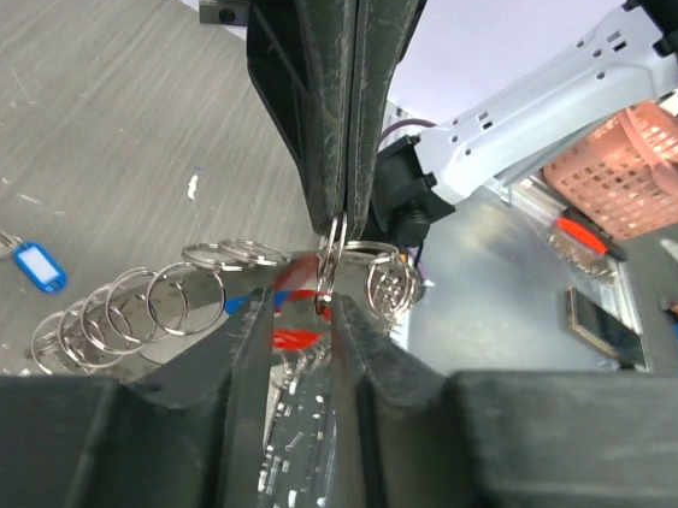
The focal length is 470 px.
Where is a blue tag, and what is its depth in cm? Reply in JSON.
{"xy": [34, 260], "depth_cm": 37.6}
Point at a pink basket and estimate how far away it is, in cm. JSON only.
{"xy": [625, 177], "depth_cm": 80.6}
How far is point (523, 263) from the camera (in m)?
0.72
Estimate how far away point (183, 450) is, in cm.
5.3
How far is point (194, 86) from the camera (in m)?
0.57
